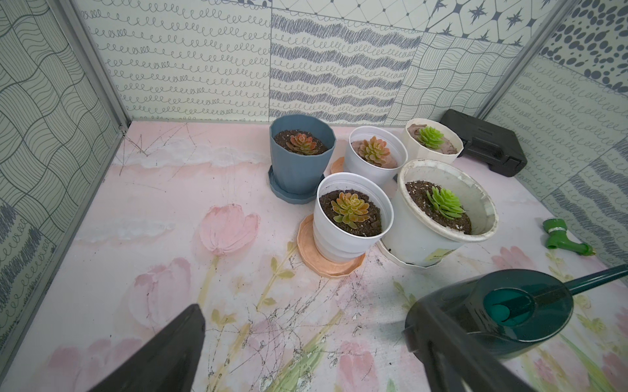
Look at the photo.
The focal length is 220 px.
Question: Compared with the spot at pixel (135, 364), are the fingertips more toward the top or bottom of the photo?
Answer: Top.

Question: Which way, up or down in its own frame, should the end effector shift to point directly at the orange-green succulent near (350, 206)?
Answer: Down.

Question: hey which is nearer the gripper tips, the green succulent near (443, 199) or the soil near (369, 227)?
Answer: The soil.

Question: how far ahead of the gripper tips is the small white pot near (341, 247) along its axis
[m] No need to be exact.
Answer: Roughly 0.20 metres.

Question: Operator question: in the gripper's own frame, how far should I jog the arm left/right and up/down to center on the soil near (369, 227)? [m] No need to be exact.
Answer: 0.10 metres right and 0.13 metres down.

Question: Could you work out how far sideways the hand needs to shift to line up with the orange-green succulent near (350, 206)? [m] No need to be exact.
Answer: 0.07 metres right.

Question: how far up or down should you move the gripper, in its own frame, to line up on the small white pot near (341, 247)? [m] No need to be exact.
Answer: 0.14 metres down.

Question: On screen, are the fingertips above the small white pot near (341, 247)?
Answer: No.

